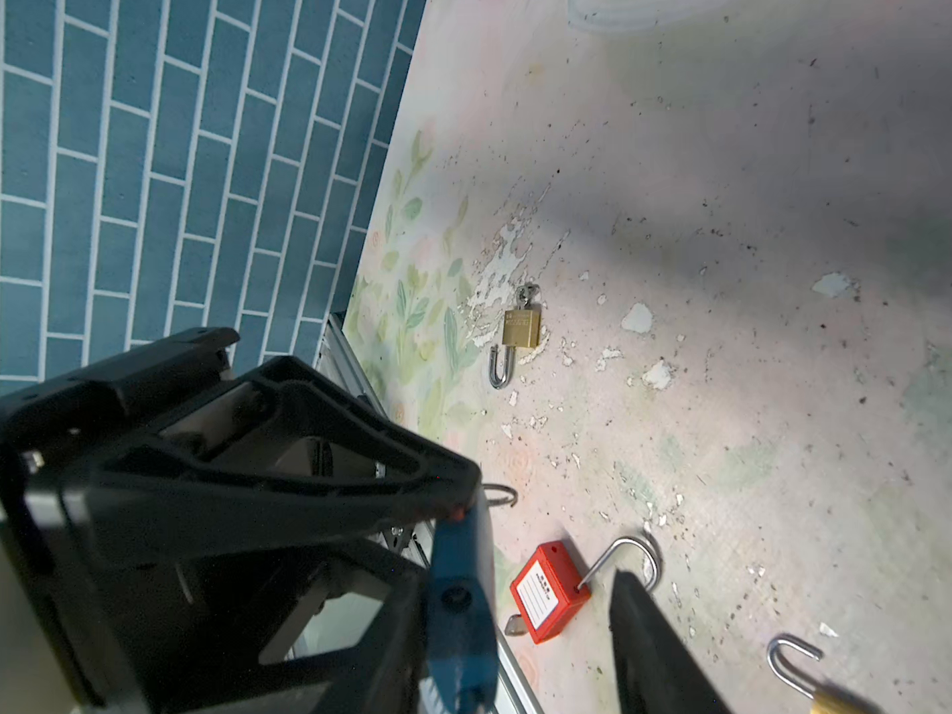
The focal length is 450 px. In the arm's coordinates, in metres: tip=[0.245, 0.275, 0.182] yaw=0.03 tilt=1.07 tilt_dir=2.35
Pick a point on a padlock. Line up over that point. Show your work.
Padlock: pixel (551, 592)
Spot straight below the gripper: (506, 598)
Offset right in the picture: about -0.144 m (measured in the arm's xy plane; from this camera angle, the point appears right of the landing spot)
Offset up in the picture: about -0.052 m
Picture right, in the arm's axes = (cos(yaw), sin(yaw)) = (cos(0.03), sin(0.03)) = (1.000, 0.030)
Picture up, in the arm's axes = (-sin(yaw), cos(yaw)) = (-0.030, 1.000)
Move = offset right * picture right + offset up * picture up = -0.144 * (1.000, 0.030) + (-0.052) * (-0.030, 1.000) = (-0.142, -0.056) m
New position = tip + move = (0.245, 0.275) + (-0.142, -0.056) = (0.103, 0.219) m
Distance to move = sqrt((-0.142)^2 + (-0.056)^2) = 0.153 m
Lined up already (within 0.02 m)? 0.153 >= 0.02, so no
